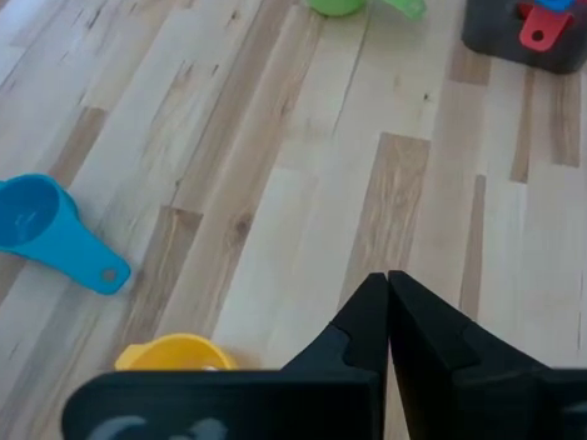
Would you say the light blue cup at (61, 240) is less than 20 inches from the gripper's fingertips? (yes/no)
yes

Would you say the yellow cup at (178, 351) is less than 20 inches from the gripper's fingertips? (yes/no)
yes

